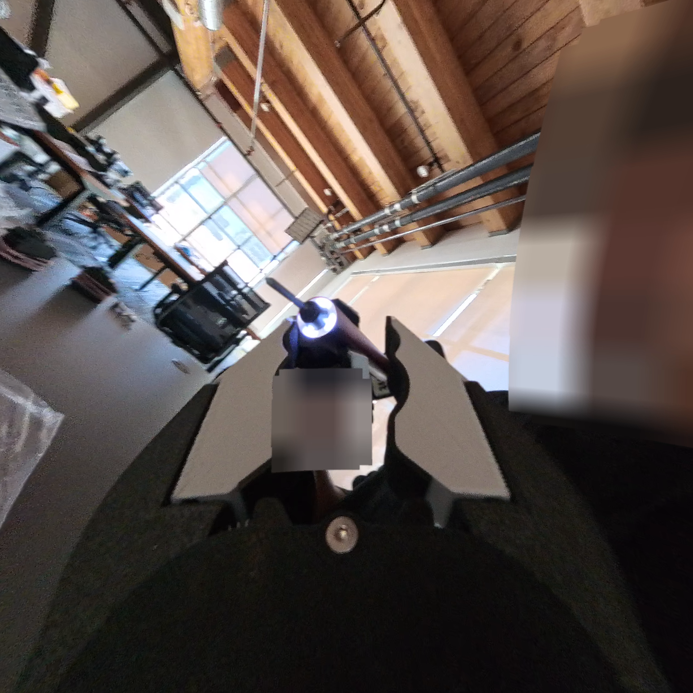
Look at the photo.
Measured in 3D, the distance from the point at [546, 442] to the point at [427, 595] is 0.30 meters.
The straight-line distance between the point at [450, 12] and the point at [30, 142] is 4.36 meters.
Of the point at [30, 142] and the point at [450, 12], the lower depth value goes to the point at [450, 12].
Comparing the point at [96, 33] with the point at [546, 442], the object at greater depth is the point at [96, 33].
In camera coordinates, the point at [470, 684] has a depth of 0.04 meters.
